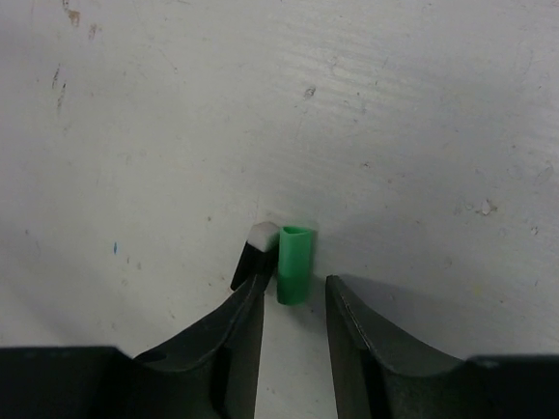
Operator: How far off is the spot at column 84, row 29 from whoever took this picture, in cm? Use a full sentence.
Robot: In this image, the depth of the spot at column 84, row 29 is roughly 19.0cm.
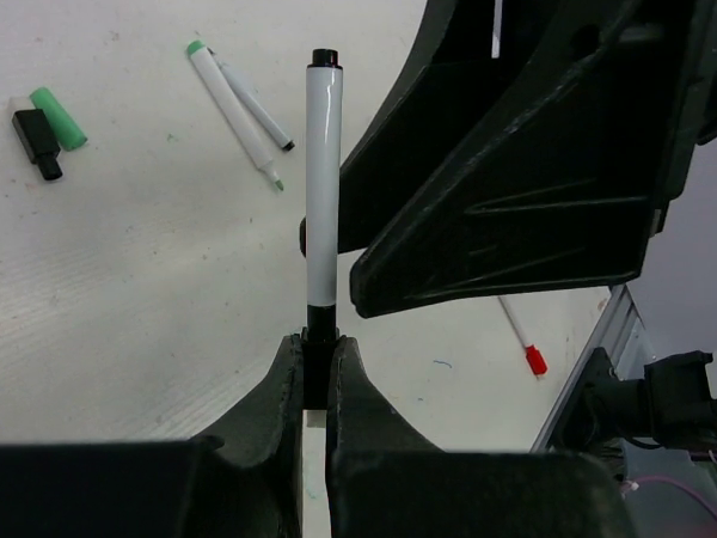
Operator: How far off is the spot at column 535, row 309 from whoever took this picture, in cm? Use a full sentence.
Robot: In this image, the depth of the spot at column 535, row 309 is roughly 54.4cm.
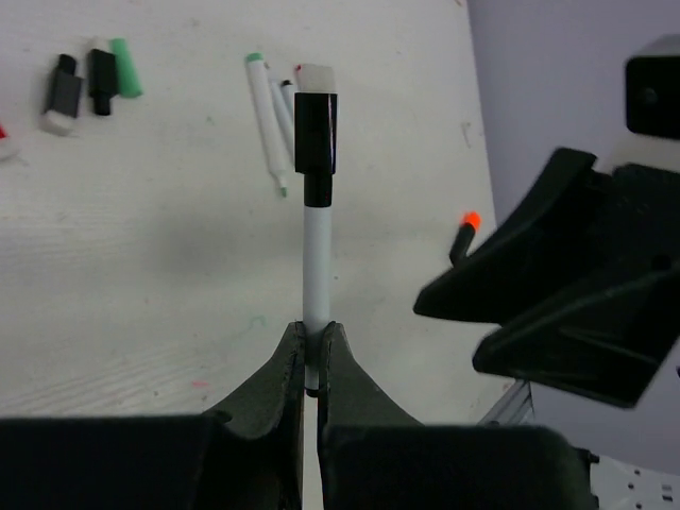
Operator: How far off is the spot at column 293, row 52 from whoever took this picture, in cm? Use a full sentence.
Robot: In this image, the depth of the spot at column 293, row 52 is roughly 36.4cm.
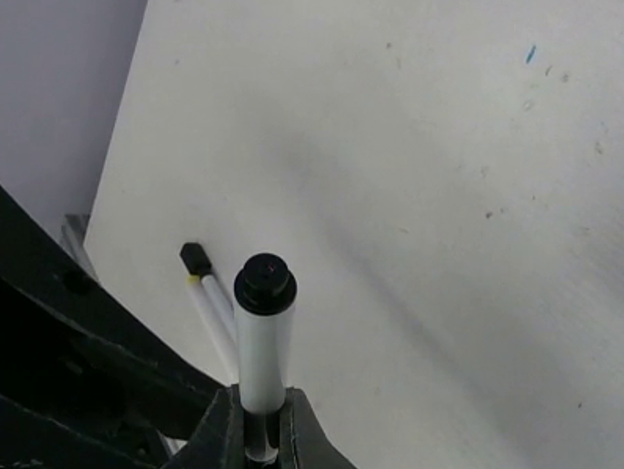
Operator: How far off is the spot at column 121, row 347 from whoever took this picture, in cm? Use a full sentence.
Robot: In this image, the depth of the spot at column 121, row 347 is roughly 16.2cm.
